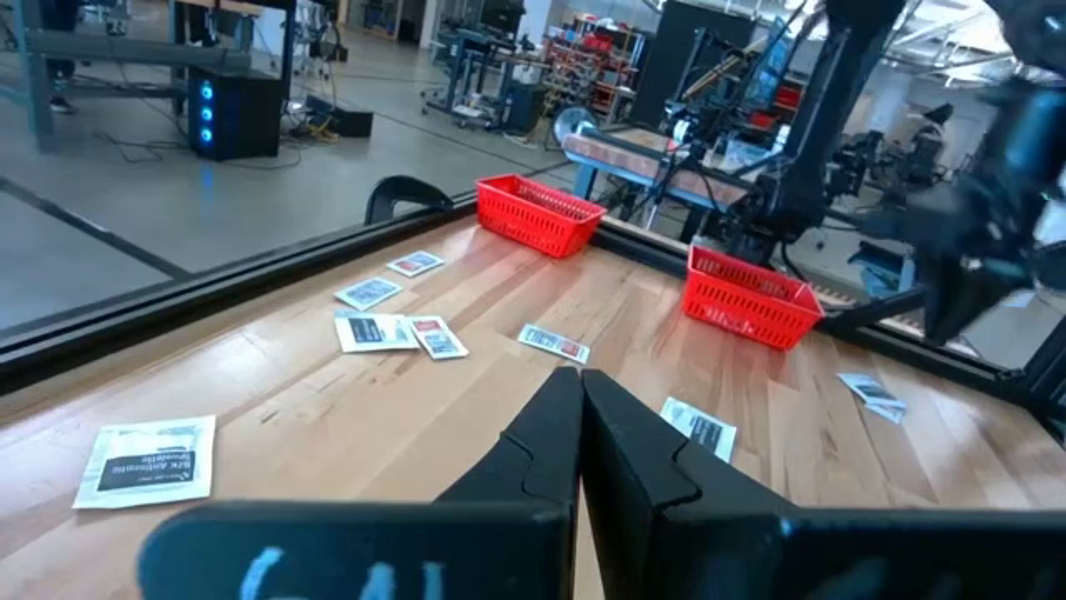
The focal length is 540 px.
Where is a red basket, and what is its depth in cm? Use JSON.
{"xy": [742, 297], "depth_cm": 57.5}
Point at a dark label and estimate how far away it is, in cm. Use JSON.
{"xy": [150, 469], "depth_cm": 25.6}
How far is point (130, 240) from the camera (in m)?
1.871
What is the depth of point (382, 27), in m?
4.281
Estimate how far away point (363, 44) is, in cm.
434.0
